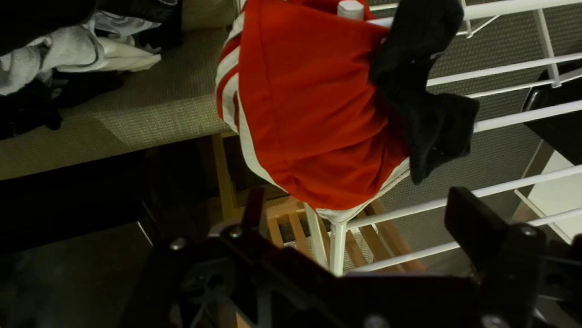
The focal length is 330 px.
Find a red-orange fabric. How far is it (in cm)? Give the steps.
Pixel: (330, 149)
Edges: (244, 113), (374, 91)
Apparent size = sqrt((374 - 244)^2 + (113 - 91)^2) = 132 px
True size ≈ 9.5 cm
Distance = focal length * true size / apparent size = 330 * 9.5 / 132 = 23.8 cm
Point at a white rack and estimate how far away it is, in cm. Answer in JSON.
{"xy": [558, 79], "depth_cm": 79.2}
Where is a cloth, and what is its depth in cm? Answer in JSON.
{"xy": [439, 115], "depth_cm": 24.6}
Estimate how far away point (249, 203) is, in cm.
13.8
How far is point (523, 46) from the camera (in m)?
1.539
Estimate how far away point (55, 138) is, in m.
0.601
